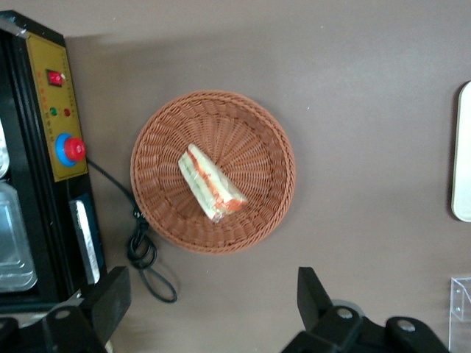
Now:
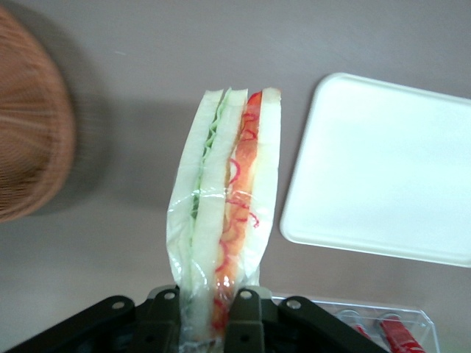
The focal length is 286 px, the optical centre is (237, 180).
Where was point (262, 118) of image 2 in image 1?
out of view
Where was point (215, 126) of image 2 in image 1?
out of view
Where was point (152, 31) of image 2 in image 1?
[329, 87]
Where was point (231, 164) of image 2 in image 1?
out of view
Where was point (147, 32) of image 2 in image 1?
[325, 89]
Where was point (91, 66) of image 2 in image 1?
[289, 122]
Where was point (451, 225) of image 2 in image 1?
out of view
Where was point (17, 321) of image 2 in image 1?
[239, 340]
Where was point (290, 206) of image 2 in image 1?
[456, 192]
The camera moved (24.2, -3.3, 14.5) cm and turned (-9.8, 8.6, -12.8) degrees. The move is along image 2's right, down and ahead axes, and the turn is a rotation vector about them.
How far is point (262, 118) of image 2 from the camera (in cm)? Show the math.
In image 1: out of view, so can't triangulate
Depth ≈ 16.5 cm
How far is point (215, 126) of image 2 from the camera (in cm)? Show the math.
In image 1: out of view, so can't triangulate
Depth ≈ 16.4 cm
